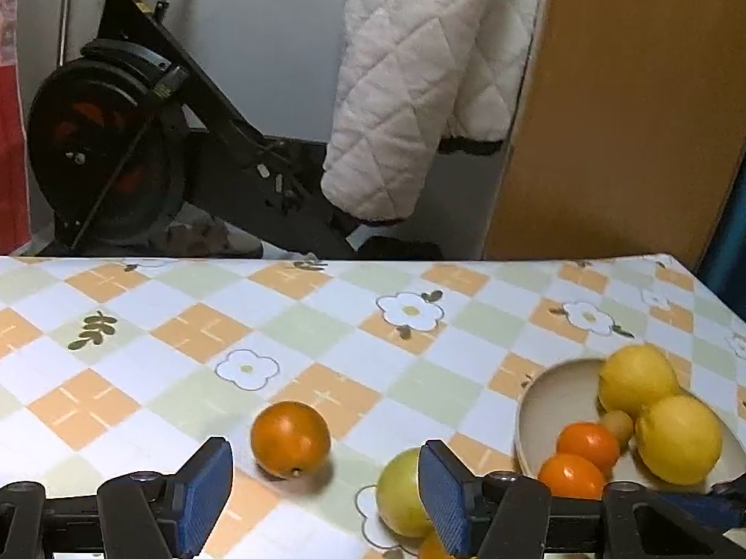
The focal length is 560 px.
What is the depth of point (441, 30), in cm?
70.2
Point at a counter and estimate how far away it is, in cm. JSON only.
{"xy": [53, 383], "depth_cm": 33.7}
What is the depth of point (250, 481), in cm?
30.1
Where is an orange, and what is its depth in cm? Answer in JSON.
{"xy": [290, 440], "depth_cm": 28.6}
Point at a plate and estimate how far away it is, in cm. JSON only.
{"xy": [548, 405], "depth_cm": 36.3}
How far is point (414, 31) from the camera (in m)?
0.717
